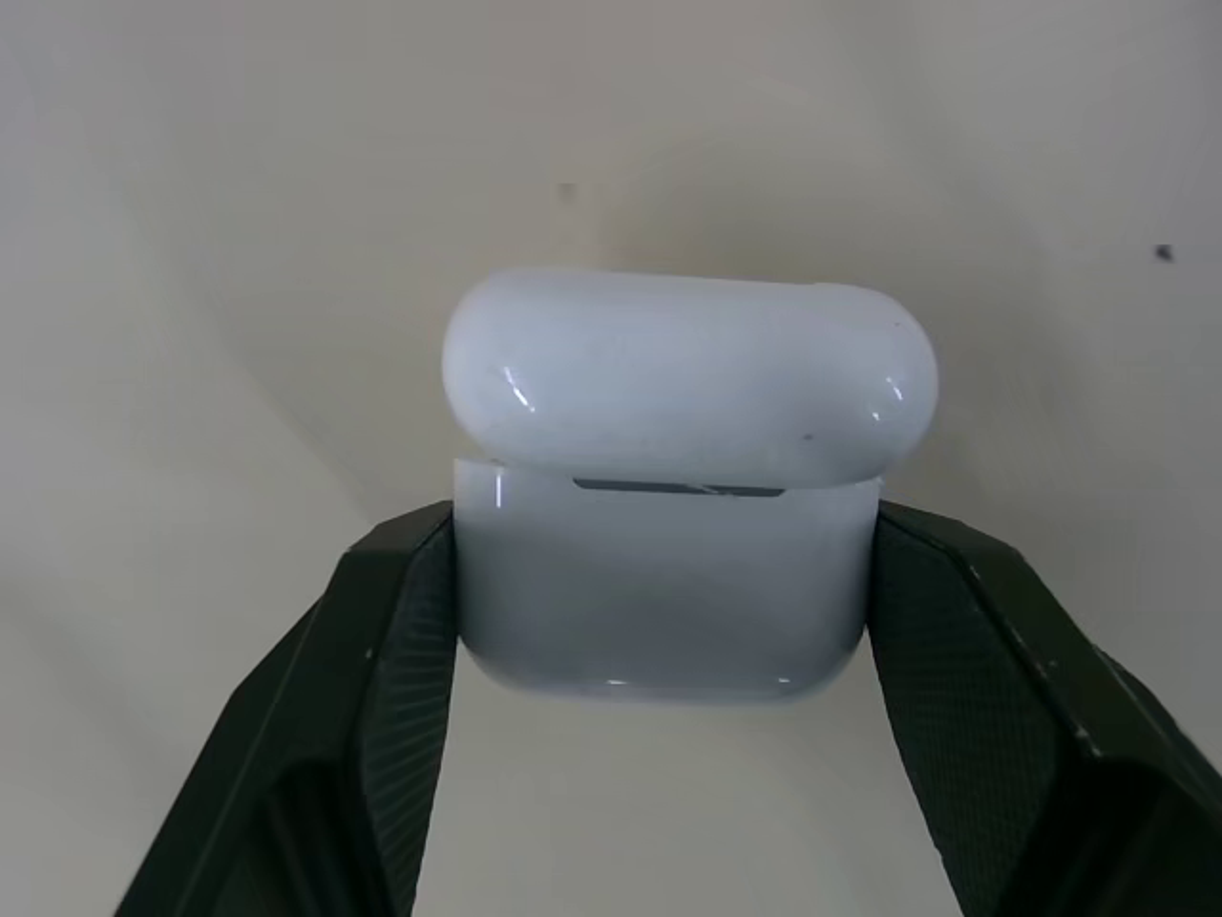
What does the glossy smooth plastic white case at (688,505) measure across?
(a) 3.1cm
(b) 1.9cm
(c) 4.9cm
(c) 4.9cm
